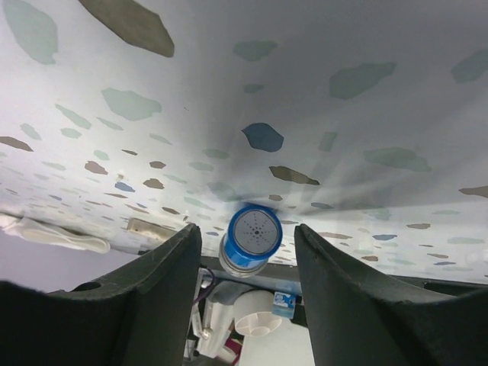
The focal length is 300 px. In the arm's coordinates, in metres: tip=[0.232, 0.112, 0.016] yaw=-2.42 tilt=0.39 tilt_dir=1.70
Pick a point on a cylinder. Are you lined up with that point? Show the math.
Cylinder: at (251, 239)
Where the gripper would land: (247, 223)
Error right in the picture ≈ 0.004 m
Error up in the picture ≈ -0.002 m
Picture right, in the arm's axes = (cos(yaw), sin(yaw)) = (cos(-2.42), sin(-2.42)) = (-0.751, -0.661)
Picture up, in the arm's axes = (-sin(yaw), cos(yaw)) = (0.661, -0.751)
Move = error right × picture right + error up × picture up = 0.004 × (-0.751, -0.661) + (-0.002) × (0.661, -0.751) = (-0.004, -0.001) m
Goal = tip + move = (0.232, 0.112) + (-0.004, -0.001) = (0.228, 0.111) m
Length of the move = √((-0.004)² + (-0.001)²) = 0.004 m
Lined up (within 0.02 m)? 0.004 < 0.02, so yes
